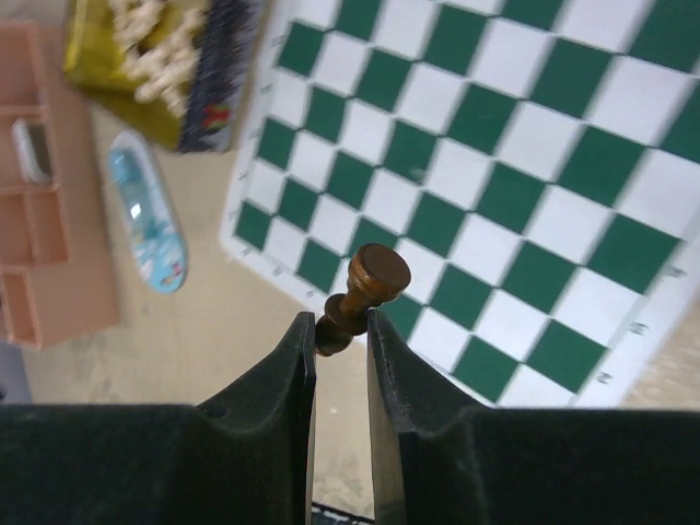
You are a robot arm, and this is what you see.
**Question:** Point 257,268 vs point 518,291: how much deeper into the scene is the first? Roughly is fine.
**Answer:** 116 mm

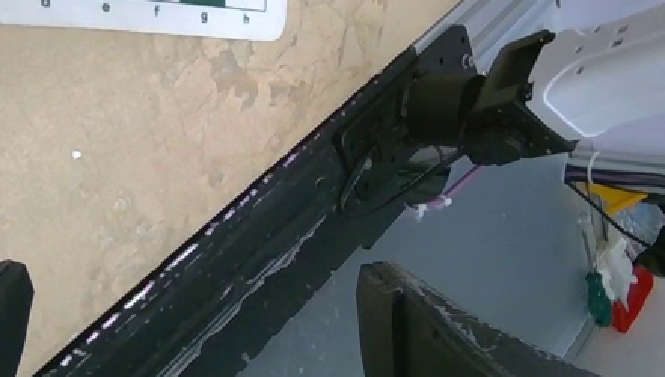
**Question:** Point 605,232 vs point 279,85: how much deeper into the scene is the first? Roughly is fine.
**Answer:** 491 mm

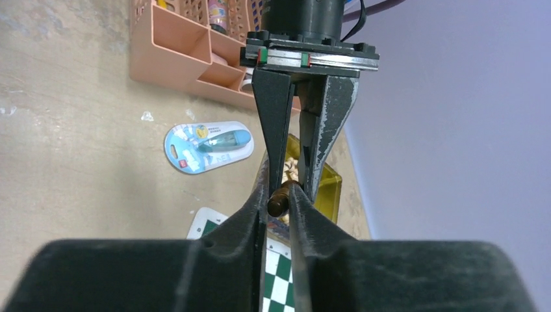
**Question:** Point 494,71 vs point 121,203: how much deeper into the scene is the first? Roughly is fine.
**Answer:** 215 mm

